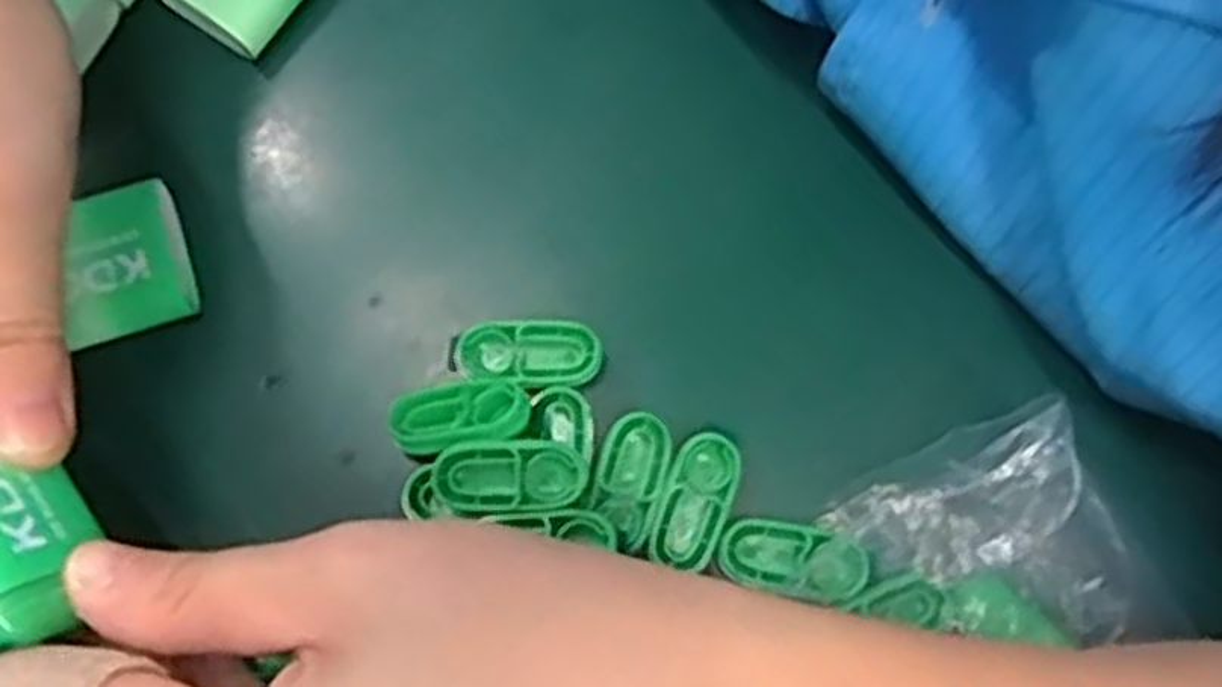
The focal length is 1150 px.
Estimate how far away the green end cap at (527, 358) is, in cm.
27.6
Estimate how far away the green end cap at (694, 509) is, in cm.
27.0
